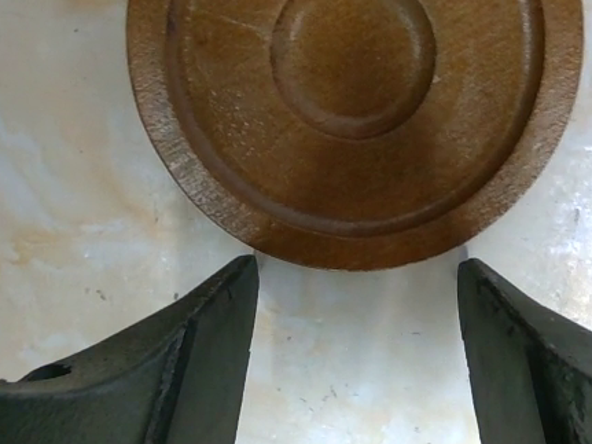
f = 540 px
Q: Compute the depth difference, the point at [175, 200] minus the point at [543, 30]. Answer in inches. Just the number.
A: 1.4
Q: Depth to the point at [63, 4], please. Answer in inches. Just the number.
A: 5.7
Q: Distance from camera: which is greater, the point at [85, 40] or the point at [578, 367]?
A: point at [85, 40]
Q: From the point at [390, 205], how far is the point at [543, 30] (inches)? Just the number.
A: 2.2
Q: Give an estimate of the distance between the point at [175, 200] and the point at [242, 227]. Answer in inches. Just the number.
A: 1.0
